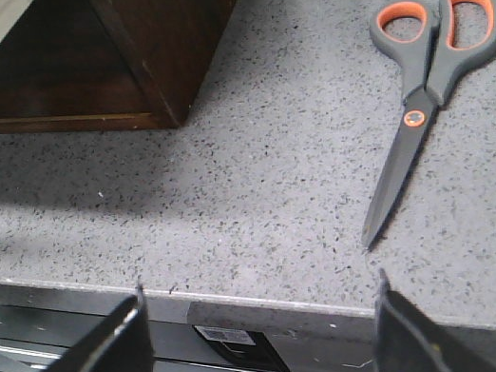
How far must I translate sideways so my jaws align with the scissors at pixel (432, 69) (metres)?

right: 0.100 metres

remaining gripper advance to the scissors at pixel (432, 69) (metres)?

0.176 metres

